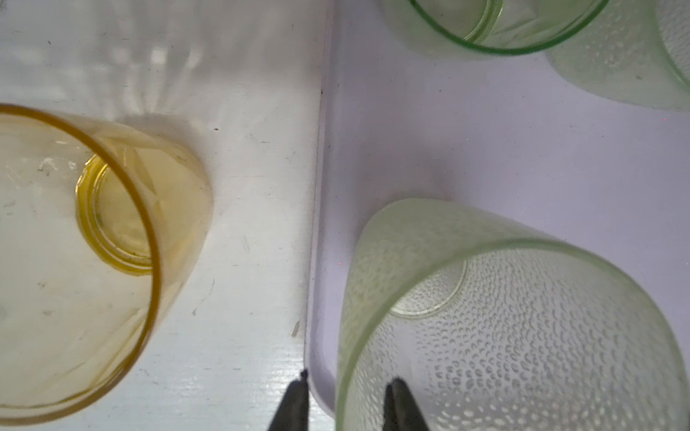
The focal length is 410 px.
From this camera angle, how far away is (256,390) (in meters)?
0.22

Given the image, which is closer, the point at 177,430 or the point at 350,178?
the point at 350,178

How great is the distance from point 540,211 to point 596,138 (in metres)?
0.04

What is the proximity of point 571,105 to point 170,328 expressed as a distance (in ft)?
0.73

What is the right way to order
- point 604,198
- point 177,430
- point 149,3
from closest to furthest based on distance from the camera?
point 149,3 → point 604,198 → point 177,430

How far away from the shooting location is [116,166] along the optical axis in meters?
0.11

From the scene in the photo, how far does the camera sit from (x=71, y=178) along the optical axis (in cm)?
18.5

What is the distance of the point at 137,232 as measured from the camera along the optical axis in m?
0.20

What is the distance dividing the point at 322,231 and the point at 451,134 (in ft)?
0.25

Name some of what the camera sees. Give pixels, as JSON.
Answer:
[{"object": "frosted glass", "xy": [508, 379]}, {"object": "amber glass", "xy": [11, 266]}]

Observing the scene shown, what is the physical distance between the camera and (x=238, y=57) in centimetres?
18.6

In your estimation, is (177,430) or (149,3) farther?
(177,430)

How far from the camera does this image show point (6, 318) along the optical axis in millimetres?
146

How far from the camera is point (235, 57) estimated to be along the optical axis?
0.19 m

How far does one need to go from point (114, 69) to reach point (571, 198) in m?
0.23

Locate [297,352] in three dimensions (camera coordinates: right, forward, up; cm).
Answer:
(-2.4, 21.7, -6.4)

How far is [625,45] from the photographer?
12.3 centimetres

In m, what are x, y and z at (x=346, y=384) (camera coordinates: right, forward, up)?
(0.000, 0.096, -0.035)
